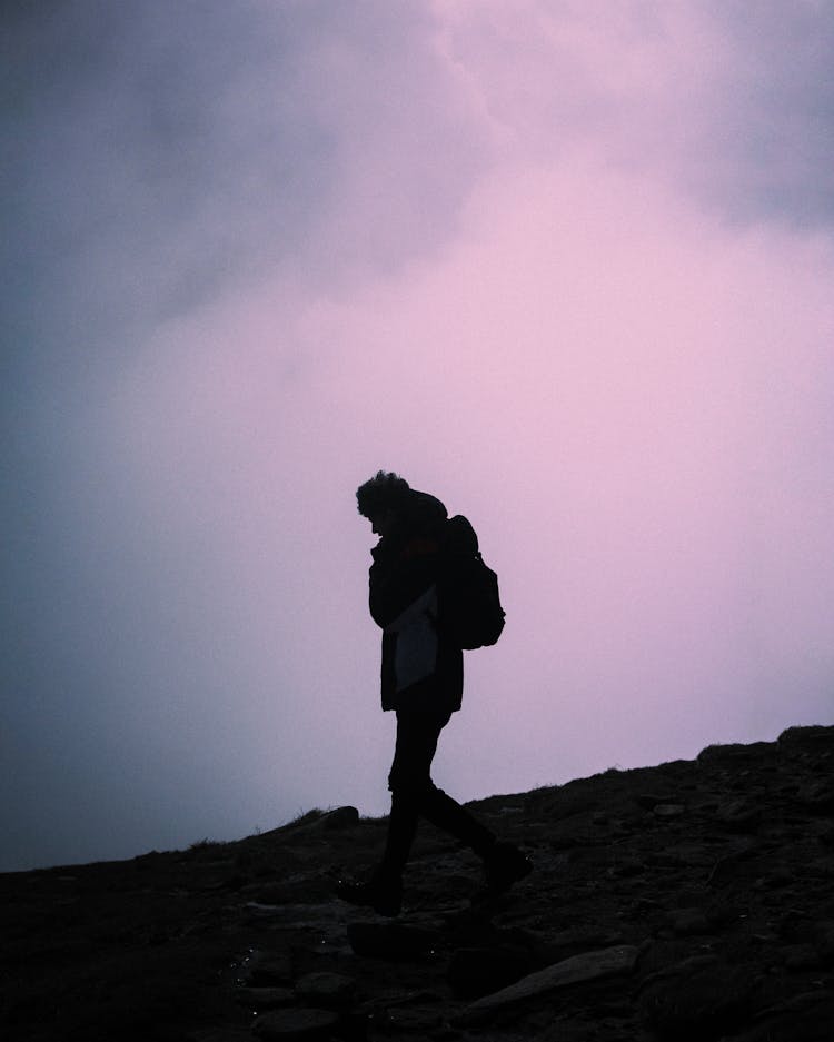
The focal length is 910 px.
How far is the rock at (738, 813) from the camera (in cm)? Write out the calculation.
Edges: (714, 815), (762, 815)
Real size ≈ 37.6 cm
Size in pixels = 762 − 714 = 48 px
Distance from the camera = focal length × real size ÷ size in pixels = 910 × 37.6 ÷ 48 = 712.8 cm
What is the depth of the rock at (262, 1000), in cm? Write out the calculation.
Edges: (237, 999), (294, 996)
Real size ≈ 27.2 cm
Size in pixels = √((294 − 237)² + (999 − 996)²) = 57 px
Distance from the camera = focal length × real size ÷ size in pixels = 910 × 27.2 ÷ 57 = 434.2 cm
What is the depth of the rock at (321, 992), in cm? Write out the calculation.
Edges: (295, 991), (355, 991)
Real size ≈ 28.2 cm
Size in pixels = 355 − 295 = 60 px
Distance from the camera = focal length × real size ÷ size in pixels = 910 × 28.2 ÷ 60 = 427.7 cm
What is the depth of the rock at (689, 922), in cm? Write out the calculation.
Edges: (669, 923), (709, 921)
Real size ≈ 20.5 cm
Size in pixels = √((709 − 669)² + (923 − 921)²) = 40 px
Distance from the camera = focal length × real size ÷ size in pixels = 910 × 20.5 ÷ 40 = 466.4 cm
